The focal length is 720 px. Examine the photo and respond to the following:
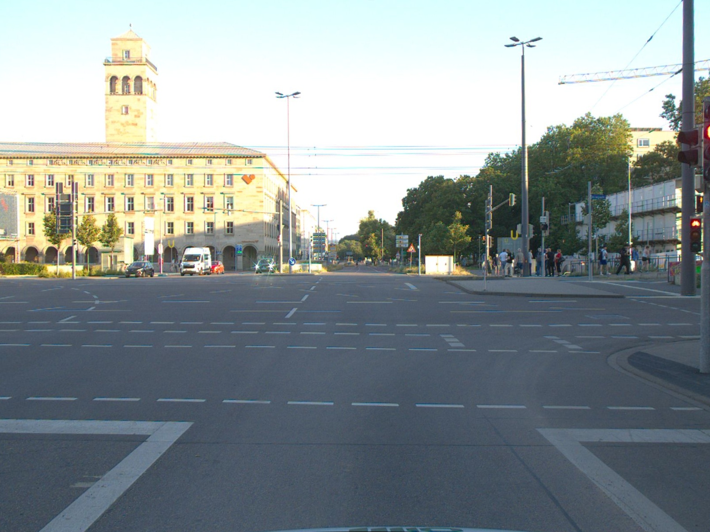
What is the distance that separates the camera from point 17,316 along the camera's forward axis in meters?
18.4

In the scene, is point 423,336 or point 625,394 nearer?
point 625,394

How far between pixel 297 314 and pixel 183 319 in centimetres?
289

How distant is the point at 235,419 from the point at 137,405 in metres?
1.17

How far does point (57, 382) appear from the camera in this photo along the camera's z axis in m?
8.81

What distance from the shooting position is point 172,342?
12856mm

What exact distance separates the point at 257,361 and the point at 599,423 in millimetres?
5403

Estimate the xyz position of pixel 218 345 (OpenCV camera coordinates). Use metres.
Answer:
(-2.35, 1.30, 12.33)

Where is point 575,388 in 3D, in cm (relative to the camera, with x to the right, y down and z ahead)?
(273, 144, 883)

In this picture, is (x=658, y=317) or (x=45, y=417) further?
(x=658, y=317)

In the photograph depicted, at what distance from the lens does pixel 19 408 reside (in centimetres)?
737

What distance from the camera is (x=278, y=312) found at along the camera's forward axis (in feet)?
62.6

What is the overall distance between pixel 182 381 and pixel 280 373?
4.45ft

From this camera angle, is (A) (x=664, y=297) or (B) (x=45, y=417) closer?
(B) (x=45, y=417)

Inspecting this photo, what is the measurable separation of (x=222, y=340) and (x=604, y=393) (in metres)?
7.02

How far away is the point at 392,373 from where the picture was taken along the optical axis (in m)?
9.71

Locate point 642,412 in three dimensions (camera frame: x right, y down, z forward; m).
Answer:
(2.99, 1.46, 7.43)

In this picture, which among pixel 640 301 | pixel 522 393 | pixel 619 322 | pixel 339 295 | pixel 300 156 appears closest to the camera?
pixel 522 393

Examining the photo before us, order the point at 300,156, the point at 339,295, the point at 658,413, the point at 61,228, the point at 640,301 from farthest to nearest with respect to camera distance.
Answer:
1. the point at 61,228
2. the point at 300,156
3. the point at 339,295
4. the point at 640,301
5. the point at 658,413

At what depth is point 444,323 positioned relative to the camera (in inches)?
646

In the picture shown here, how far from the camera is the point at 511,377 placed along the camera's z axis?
9663 mm

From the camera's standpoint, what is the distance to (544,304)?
21.0 metres

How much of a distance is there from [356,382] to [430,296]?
1612 centimetres
